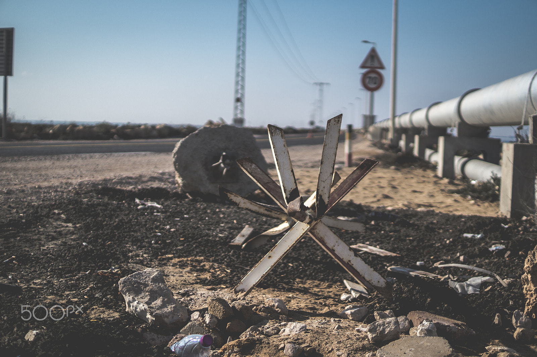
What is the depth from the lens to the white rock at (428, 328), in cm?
212.3
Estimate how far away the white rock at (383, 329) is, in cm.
215.0
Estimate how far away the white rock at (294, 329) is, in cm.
222.5
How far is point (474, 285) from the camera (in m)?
2.900
